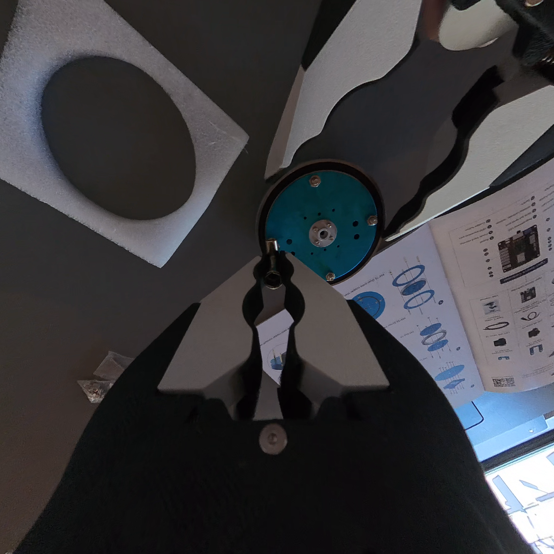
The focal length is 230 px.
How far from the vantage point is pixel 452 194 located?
123 millimetres

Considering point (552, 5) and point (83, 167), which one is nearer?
point (552, 5)

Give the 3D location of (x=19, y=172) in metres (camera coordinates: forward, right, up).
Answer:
(0.142, -0.158, 0.064)

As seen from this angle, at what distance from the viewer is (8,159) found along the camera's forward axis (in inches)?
5.46

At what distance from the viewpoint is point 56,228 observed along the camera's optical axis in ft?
0.560

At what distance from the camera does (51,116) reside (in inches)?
5.57

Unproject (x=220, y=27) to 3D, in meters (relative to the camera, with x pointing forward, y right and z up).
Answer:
(0.131, -0.032, 0.140)

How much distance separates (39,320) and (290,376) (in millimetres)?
247

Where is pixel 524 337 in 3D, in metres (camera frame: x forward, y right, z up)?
(0.252, 0.268, -0.066)

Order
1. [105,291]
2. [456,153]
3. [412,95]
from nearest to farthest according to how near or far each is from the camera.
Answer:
[456,153]
[412,95]
[105,291]

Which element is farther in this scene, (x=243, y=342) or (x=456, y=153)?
(x=456, y=153)

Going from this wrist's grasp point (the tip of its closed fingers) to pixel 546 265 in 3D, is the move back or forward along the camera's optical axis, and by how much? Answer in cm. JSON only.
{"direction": "forward", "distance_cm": 5.8}

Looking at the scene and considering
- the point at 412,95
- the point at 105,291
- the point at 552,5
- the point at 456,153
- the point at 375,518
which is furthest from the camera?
the point at 105,291

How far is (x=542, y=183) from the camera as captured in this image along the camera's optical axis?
0.177 meters

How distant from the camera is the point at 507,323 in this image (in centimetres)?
24.3

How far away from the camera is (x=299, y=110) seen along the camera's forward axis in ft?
0.351

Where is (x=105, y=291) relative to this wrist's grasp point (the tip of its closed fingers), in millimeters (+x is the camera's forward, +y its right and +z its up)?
(44, -143, -26)

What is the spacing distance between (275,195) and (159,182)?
0.084 metres

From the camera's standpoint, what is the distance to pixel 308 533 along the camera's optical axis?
0.038 meters

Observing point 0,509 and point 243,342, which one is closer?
point 243,342

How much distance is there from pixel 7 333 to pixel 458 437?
12.58 inches

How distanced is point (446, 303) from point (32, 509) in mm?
620

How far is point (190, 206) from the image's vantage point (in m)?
0.163

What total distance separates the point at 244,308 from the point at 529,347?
344 mm

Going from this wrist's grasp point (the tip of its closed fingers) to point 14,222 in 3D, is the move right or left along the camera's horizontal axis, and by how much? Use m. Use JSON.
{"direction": "left", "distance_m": 0.185}

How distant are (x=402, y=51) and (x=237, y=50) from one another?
0.327 ft

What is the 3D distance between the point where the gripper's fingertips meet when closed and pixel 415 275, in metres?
0.148
